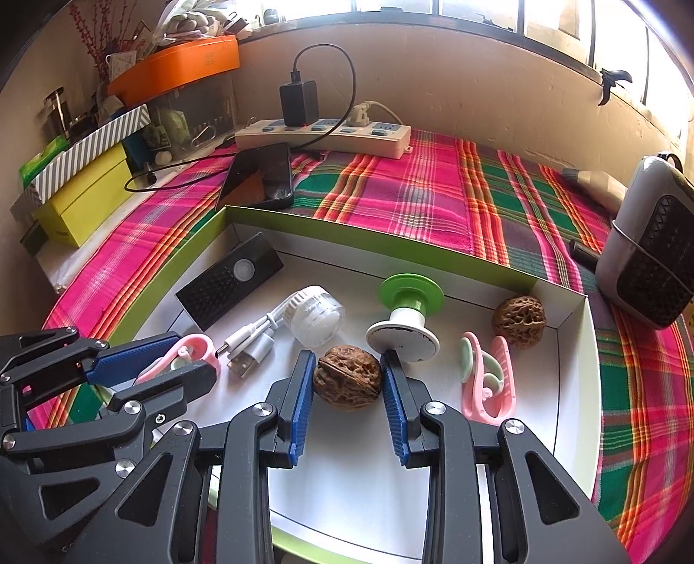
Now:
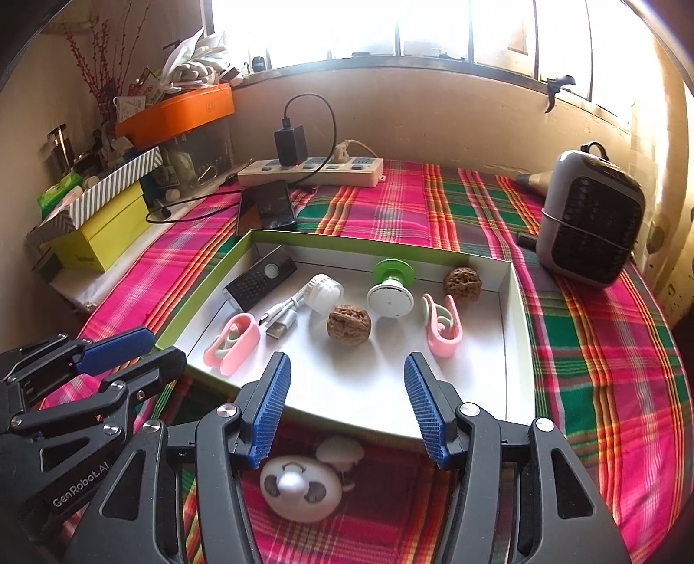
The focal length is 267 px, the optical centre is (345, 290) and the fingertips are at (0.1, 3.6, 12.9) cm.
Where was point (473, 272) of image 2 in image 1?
[540, 306]
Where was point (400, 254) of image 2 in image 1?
[430, 259]
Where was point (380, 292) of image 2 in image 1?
[388, 332]
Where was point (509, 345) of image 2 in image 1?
[565, 414]
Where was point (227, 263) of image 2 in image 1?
[192, 250]
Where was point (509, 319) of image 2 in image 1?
[572, 377]
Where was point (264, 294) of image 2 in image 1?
[232, 304]
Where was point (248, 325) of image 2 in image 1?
[204, 352]
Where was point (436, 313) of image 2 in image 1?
[482, 368]
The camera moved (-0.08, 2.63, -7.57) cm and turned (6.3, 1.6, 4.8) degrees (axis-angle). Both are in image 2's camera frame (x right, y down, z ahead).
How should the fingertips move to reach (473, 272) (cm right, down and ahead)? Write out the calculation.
Match in image 1: (540, 306)
Lens distortion: too large to triangulate
Depth by eye ≈ 19.2 cm
Right of the camera ≈ 10.1 cm
Down from the camera ≈ -1.5 cm
From the fingertips = (right, down, depth) - fingertips = (10.1, -1.5, 19.2) - (0.1, 3.6, 12.9) = (10.0, -5.1, 6.3) cm
Is that point where the fingertips would close? no
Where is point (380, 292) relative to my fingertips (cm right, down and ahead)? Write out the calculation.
Match in image 1: (388, 332)
Lens distortion: small
Without the rotation = (388, 332) rotated by (-6.3, -1.6, -4.8) degrees = (386, 359)
Shift in y = 359 - 292 = 67 px
Pixels from centre = 359 - 290 = 69 px
Depth = (focal length * move down - pixels from centre * move ahead) / shift = (267 * 2.63 - 69 * (-7.57)) / 67 = (702.21 - (-522.33)) / 67 = 1224.54 / 67 = 18.3 cm
Right of the camera = (x - centre x) * depth / focal length = (380 - 345) * 18.3 / 267 = 2.4 cm
Down from the camera = (y - centre y) * depth / focal length = (292 - 290) * 18.3 / 267 = 0.1 cm
From the fingertips = (right, down, depth) - fingertips = (2.4, 0.1, 18.3) - (0.1, 3.6, 12.9) = (2.3, -3.5, 5.4) cm
Is that point where the fingertips would close? no
